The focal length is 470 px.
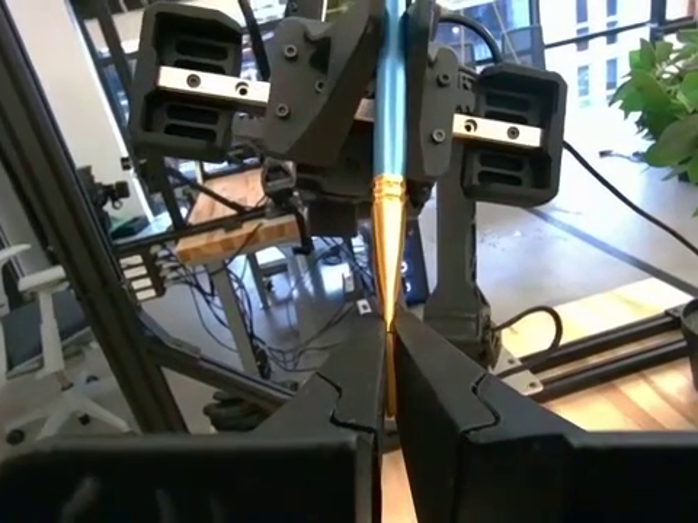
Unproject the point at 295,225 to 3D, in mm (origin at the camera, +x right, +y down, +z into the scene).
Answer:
(-169, -114, 1508)

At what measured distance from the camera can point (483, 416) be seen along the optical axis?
2.44 inches

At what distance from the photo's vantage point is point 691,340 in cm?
53.2

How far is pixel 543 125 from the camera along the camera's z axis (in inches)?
8.40

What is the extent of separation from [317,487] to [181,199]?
2003mm

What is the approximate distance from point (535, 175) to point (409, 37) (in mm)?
113

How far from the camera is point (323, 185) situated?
21.8cm

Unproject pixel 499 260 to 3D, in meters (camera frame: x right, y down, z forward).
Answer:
(0.909, -0.006, 2.854)

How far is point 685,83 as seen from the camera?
1.232ft

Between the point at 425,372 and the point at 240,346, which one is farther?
the point at 240,346

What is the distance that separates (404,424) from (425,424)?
0.014 m

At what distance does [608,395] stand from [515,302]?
1.870m

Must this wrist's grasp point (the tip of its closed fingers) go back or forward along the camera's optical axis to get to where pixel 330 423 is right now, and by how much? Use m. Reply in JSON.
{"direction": "back", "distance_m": 0.050}

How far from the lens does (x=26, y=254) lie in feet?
7.309

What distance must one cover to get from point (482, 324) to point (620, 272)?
2.281 metres

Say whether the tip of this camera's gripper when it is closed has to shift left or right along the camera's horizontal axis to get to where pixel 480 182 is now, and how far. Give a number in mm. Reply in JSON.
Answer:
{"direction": "right", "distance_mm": 49}

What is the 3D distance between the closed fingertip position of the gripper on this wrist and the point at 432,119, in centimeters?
11.0

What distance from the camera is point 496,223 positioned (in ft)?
11.210

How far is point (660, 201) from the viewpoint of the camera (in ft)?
10.171

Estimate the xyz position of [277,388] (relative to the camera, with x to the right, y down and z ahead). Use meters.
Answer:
(-0.081, 0.142, 0.532)

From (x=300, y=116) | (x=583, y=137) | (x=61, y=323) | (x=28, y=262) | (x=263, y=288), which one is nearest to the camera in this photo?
(x=300, y=116)

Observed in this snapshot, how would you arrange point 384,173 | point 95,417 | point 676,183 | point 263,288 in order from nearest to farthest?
point 384,173, point 95,417, point 263,288, point 676,183

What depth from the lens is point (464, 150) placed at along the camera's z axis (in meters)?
0.216

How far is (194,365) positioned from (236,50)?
0.368m

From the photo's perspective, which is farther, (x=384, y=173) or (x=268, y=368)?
(x=268, y=368)

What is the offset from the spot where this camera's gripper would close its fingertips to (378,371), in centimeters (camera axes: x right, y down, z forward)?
(-0.6, 0.0, -3.4)
